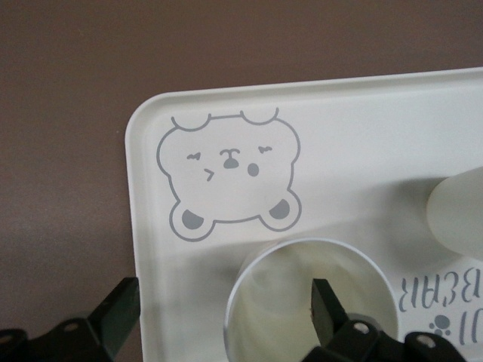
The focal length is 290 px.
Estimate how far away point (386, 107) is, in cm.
22.2
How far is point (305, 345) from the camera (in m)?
0.195
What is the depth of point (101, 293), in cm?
20.1
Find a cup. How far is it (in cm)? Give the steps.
Pixel: (455, 201)
Edge pixels: (454, 176), (454, 251)
Apparent size = 251 - 176 = 75 px
Actual size ≈ 5.2 cm
Distance from the camera = focal length · actual size / apparent size = 290 · 5.2 / 75 = 20.1 cm
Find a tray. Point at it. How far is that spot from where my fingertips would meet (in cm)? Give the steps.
Where the fingertips would meet: pixel (225, 294), depth ≈ 16.4 cm
Tray: pixel (341, 160), depth ≈ 21.7 cm
Ahead = object depth - fingertip depth = 21.7 - 16.4 = 5.3 cm
Right of the fingertips ≈ 8.3 cm
Down from the fingertips ≈ -8.0 cm
Distance = √(ahead² + right² + down²) = √(5.3² + 8.3² + (-8.0)²) = 12.7 cm
